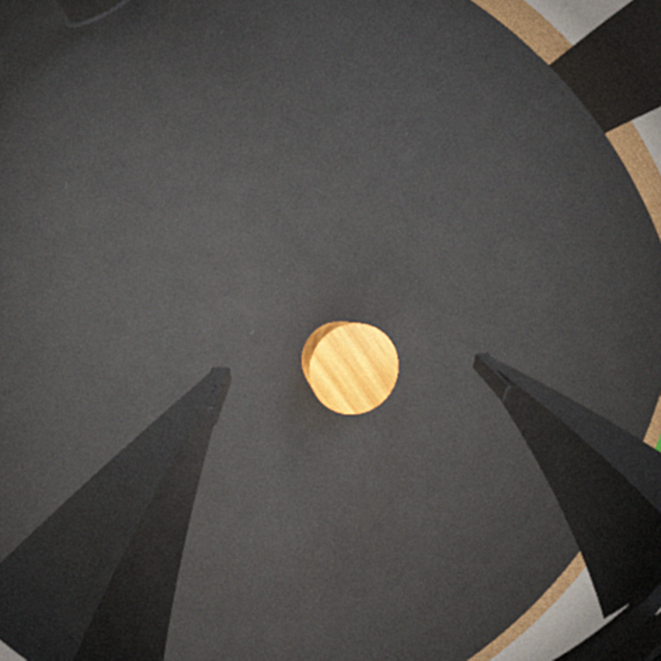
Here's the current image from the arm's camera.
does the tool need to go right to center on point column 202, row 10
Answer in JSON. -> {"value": false}
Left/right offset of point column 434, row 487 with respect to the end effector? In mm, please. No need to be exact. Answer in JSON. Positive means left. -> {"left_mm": -79}
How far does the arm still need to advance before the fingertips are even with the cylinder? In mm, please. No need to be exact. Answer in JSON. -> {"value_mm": 20}
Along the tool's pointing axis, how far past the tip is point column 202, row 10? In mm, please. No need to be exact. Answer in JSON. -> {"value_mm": 157}
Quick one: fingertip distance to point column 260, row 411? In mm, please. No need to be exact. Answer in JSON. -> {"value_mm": 84}
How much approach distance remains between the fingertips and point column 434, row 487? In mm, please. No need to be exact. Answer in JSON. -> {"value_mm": 25}
